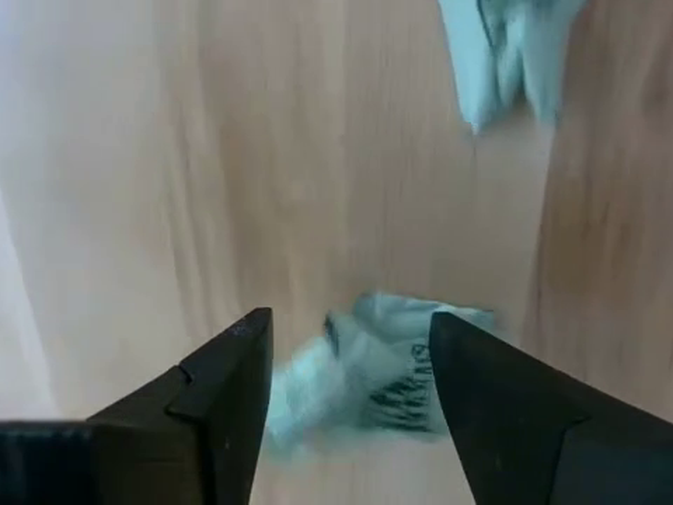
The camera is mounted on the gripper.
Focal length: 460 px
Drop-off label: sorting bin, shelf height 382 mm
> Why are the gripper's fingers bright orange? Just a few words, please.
They're black, not orange.
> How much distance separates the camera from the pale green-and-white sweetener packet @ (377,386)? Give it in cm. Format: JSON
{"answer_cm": 11.0}
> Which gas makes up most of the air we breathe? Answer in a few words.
Nitrogen, about 78 percent.
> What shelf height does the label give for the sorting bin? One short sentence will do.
The label gives a shelf height of 382 mm.
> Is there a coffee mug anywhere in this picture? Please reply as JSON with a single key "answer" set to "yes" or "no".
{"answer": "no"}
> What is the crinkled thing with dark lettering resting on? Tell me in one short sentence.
It is resting on a wood-grain surface.
